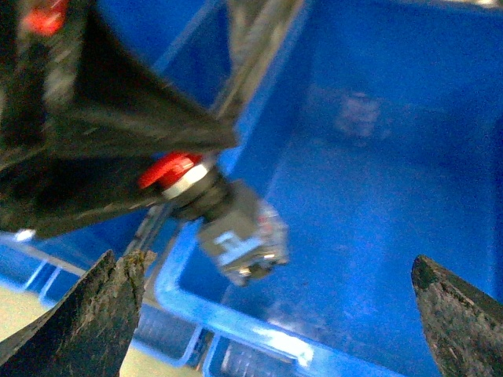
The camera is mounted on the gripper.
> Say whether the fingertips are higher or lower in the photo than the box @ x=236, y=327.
Higher.
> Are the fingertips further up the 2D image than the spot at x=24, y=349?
Yes.
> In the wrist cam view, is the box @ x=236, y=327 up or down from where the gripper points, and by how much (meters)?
Down: 0.114 meters.
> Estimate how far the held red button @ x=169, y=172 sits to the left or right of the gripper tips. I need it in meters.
Left: 0.043 meters.
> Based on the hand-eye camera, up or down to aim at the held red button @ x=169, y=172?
Up.
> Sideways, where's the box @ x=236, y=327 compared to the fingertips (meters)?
Left: 0.018 meters.
